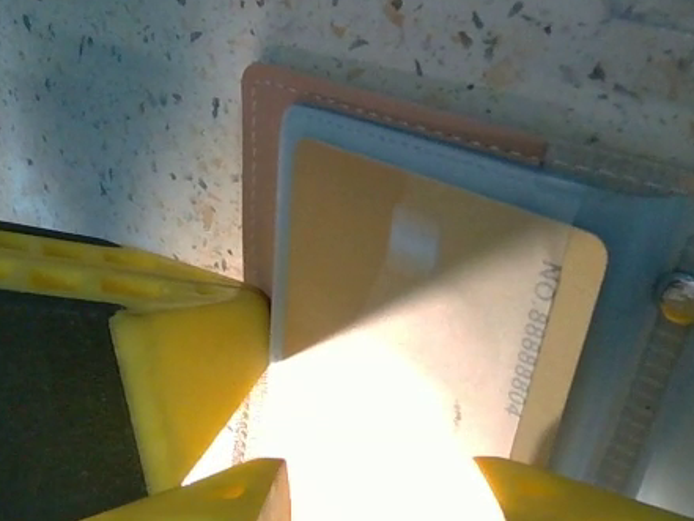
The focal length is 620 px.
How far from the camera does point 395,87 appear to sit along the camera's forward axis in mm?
99

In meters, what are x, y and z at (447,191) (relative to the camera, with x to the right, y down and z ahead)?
(0.014, -0.010, 0.087)

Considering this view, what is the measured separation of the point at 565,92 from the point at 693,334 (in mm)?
36

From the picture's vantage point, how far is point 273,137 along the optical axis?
118mm

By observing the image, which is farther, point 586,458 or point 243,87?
point 243,87

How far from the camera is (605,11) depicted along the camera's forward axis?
7.6cm

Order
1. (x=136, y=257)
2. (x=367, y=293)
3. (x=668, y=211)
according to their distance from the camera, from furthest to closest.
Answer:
(x=136, y=257), (x=367, y=293), (x=668, y=211)

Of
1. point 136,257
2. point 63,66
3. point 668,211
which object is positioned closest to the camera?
point 668,211

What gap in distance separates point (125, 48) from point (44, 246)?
49 mm

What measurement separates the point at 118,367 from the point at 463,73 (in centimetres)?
6.8

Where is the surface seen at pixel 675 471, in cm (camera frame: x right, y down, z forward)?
(4.7, 3.0, 8.5)

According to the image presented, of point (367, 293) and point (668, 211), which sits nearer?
point (668, 211)

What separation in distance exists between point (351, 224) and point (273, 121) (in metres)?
0.030

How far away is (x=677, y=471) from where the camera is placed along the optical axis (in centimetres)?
8.5

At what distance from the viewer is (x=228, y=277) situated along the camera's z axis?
0.131 meters

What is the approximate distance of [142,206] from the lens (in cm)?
15.3

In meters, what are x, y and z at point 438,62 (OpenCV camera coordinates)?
(0.014, -0.030, 0.093)

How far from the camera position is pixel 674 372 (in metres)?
0.082

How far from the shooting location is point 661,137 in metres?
0.076

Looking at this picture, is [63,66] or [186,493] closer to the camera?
[186,493]

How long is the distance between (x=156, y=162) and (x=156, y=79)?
19mm

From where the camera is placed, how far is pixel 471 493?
8.8 centimetres

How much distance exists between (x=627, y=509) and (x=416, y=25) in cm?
7.2
